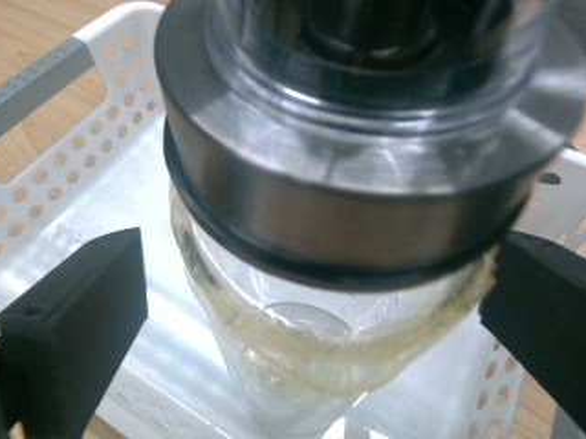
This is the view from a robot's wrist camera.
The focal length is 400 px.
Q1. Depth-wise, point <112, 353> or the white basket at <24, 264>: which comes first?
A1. point <112, 353>

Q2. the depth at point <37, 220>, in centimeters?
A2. 21.4 centimeters

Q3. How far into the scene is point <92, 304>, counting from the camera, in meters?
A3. 0.068 meters

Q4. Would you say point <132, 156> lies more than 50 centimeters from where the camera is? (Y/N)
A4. N

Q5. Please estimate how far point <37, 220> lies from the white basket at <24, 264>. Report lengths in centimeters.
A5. 2.5 centimeters

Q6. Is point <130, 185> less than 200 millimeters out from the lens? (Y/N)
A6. N

